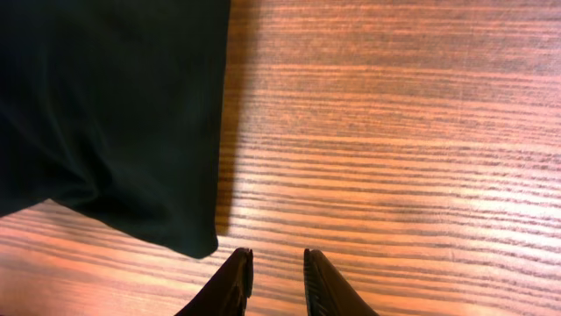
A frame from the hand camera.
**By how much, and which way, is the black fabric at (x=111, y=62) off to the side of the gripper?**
About 9.3 cm left, I think.

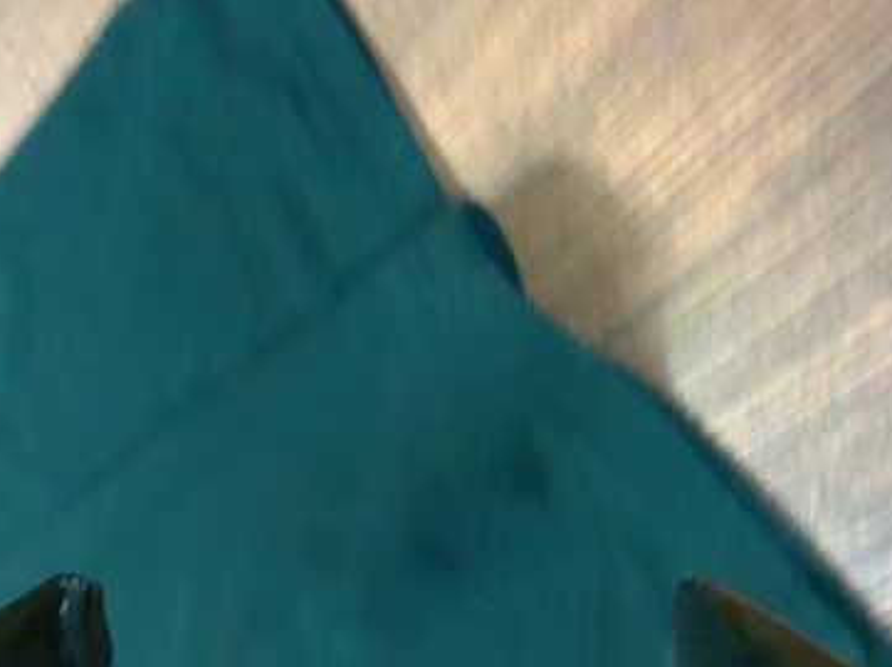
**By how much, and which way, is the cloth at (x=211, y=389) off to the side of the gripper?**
About 6.0 cm left, I think.

